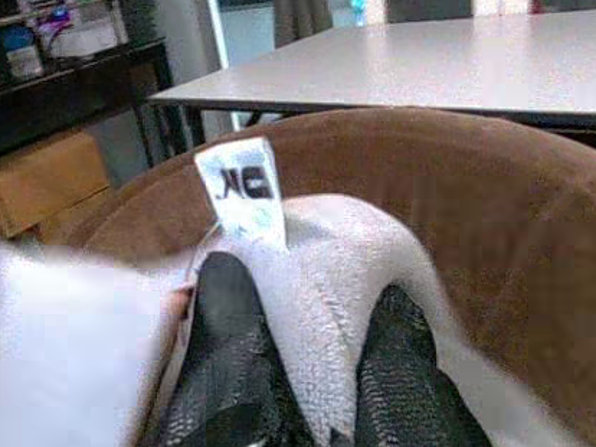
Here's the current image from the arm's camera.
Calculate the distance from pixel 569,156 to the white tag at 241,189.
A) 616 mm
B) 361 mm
A)

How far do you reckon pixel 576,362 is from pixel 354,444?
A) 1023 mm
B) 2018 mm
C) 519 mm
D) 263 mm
C)

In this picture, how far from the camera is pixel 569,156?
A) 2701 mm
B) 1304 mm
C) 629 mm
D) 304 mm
C)

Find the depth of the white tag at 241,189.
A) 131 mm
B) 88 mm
B)

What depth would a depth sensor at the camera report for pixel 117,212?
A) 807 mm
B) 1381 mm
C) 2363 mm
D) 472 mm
A)

